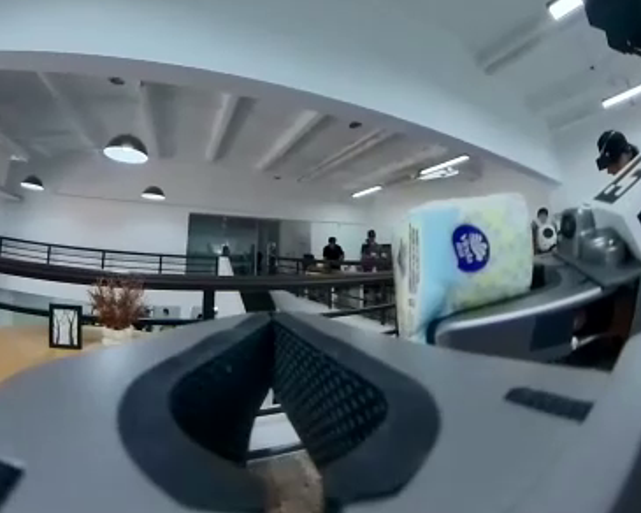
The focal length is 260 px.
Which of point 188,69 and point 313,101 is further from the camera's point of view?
point 313,101

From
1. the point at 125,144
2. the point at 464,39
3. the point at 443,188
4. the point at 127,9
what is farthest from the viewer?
the point at 443,188

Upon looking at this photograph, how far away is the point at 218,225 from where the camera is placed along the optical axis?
210.12 inches

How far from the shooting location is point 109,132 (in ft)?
10.85

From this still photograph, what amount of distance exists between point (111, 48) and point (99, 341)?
1.28 m

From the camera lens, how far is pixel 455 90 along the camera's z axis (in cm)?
204.4

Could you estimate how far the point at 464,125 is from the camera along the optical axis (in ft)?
6.67

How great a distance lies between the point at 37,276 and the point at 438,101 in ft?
9.10

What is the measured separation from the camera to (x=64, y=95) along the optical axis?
2.08 m

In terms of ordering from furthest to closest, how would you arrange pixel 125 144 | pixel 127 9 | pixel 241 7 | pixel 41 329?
1. pixel 125 144
2. pixel 241 7
3. pixel 127 9
4. pixel 41 329

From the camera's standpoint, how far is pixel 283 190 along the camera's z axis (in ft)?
19.26

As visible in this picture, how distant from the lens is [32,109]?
2.13m

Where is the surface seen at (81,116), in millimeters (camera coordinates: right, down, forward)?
(-3667, -1985, 2664)

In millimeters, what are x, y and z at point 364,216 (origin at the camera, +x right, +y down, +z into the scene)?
(1090, -941, 6573)

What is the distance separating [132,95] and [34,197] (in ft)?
11.37

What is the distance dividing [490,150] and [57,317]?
3.12 meters

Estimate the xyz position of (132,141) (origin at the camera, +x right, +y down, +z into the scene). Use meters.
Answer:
(-1.755, -1.017, 1.925)

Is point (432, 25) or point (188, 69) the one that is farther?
point (432, 25)

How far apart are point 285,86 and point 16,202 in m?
6.12

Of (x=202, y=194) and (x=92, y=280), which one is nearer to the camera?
(x=92, y=280)

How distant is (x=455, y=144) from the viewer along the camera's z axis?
6.666ft

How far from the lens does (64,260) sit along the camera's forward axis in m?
3.85

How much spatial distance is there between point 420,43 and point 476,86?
86.0 cm
